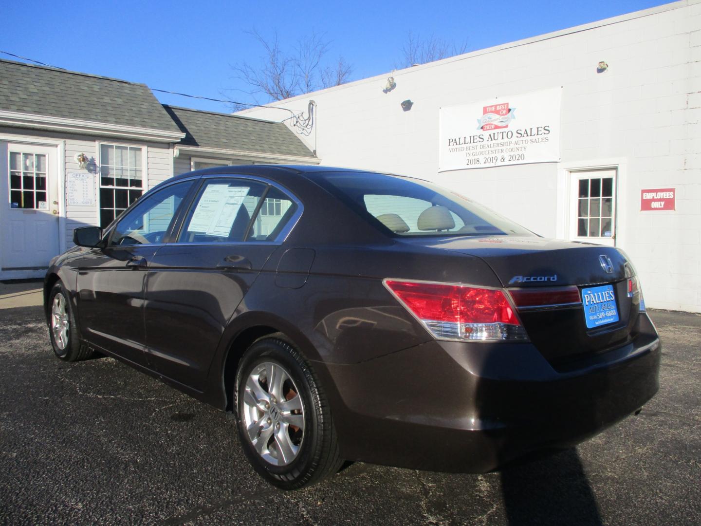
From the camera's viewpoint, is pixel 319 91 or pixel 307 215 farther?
pixel 319 91

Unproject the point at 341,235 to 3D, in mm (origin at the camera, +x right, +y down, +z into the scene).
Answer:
(-40, -129, 2670)

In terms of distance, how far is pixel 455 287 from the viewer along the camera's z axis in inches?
86.1

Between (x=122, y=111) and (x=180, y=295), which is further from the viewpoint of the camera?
(x=122, y=111)

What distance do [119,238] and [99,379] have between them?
117cm

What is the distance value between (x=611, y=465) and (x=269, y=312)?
6.65 ft

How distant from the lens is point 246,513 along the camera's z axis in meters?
2.54

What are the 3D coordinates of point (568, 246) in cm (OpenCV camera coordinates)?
(98, -7, 256)

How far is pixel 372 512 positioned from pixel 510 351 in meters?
1.02

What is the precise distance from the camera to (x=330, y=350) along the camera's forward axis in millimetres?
2438

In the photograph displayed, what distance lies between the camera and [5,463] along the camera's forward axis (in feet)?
9.90

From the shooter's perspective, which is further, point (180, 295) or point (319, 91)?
point (319, 91)

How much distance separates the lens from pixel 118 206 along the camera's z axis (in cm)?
1172

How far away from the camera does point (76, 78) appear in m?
12.1

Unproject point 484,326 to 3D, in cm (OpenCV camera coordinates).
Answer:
(50, 24, 215)

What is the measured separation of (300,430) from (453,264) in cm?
111

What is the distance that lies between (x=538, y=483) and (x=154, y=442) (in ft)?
7.00

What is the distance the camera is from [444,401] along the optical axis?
2162 mm

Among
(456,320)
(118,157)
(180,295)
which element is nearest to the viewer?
(456,320)

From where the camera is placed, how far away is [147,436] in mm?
3404

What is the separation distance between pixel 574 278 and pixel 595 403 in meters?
0.51

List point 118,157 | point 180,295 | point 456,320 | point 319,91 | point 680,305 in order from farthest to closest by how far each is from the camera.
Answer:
point 319,91 > point 118,157 > point 680,305 > point 180,295 > point 456,320

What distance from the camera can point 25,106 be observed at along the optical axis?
10.4 meters
